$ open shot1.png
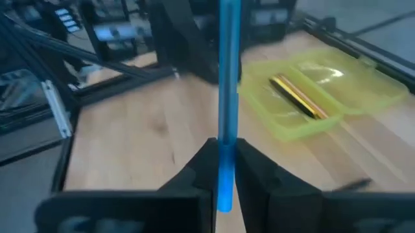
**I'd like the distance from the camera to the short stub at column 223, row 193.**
0.105 m

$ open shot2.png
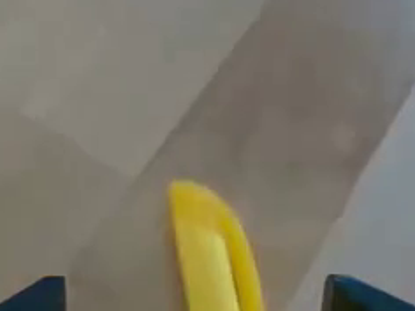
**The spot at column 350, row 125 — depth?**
0.166 m

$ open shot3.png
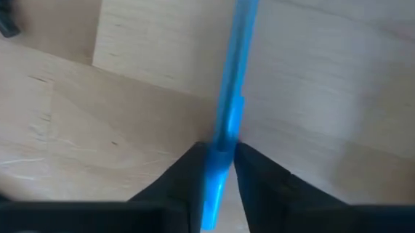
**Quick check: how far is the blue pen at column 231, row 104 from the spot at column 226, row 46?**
0.024 m

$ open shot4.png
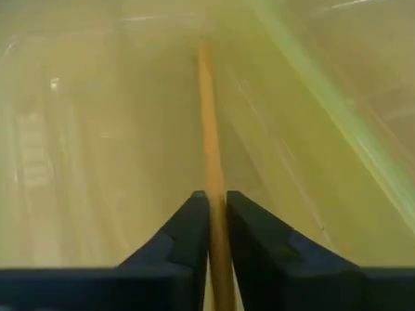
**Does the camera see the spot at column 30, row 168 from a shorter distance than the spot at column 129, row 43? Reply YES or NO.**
YES

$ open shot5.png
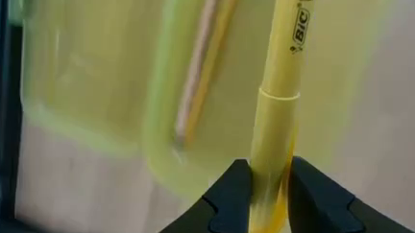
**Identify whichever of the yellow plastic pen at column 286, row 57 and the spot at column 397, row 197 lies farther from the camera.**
The spot at column 397, row 197

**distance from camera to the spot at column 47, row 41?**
0.296 m

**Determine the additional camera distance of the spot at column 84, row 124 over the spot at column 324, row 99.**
0.072 m

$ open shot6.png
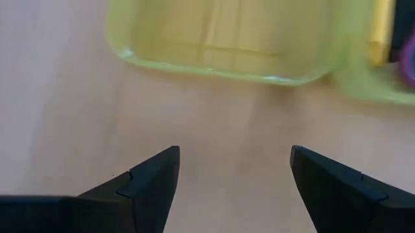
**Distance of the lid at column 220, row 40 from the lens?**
0.150 m

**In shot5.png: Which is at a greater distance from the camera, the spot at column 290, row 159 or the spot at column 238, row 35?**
The spot at column 238, row 35

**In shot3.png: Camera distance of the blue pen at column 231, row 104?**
0.099 m

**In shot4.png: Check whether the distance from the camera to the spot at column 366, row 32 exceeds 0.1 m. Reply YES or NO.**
YES

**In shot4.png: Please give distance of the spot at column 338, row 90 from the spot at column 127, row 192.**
0.121 m

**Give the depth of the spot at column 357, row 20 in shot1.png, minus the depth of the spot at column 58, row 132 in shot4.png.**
2.141 m

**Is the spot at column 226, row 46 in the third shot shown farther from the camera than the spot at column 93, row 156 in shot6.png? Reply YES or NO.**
NO

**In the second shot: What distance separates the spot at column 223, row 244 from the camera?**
0.141 m

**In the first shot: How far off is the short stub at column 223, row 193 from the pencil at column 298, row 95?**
0.410 m

